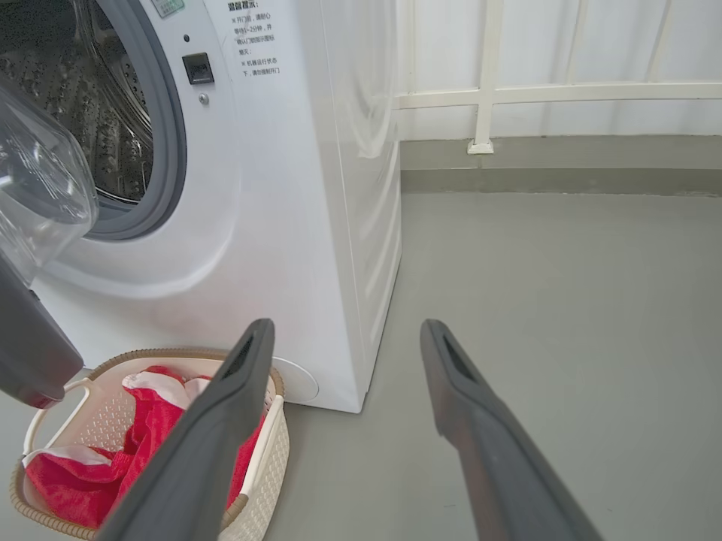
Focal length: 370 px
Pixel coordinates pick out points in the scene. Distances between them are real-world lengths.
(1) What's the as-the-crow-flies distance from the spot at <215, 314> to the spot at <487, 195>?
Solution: About 0.852 metres apart.
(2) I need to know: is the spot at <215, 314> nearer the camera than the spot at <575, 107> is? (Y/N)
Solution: Y
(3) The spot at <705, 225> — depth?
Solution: The spot at <705, 225> sits about 0.863 metres away.
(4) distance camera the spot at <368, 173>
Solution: About 0.467 metres.
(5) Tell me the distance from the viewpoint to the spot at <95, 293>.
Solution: Looks like 0.494 metres.
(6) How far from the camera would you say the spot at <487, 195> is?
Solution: The spot at <487, 195> sits about 1.063 metres away.
